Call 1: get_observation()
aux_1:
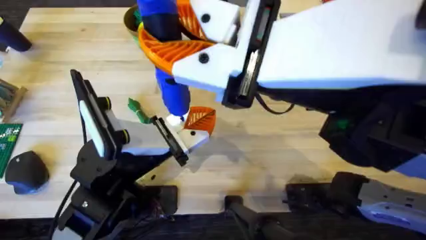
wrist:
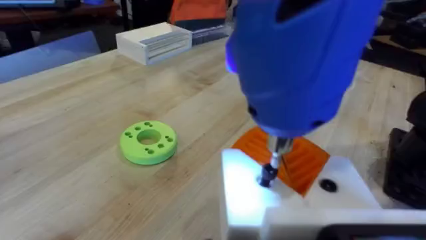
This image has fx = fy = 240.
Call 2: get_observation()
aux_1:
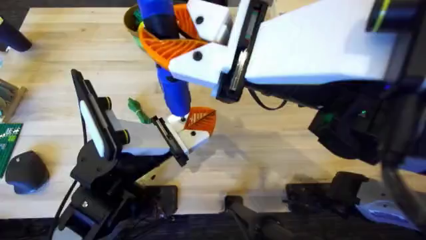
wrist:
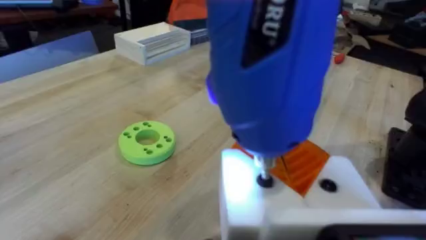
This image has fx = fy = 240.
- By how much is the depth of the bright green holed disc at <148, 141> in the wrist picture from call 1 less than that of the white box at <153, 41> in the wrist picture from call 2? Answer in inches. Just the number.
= 9.4
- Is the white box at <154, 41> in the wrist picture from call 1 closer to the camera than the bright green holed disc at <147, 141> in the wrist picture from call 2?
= No.
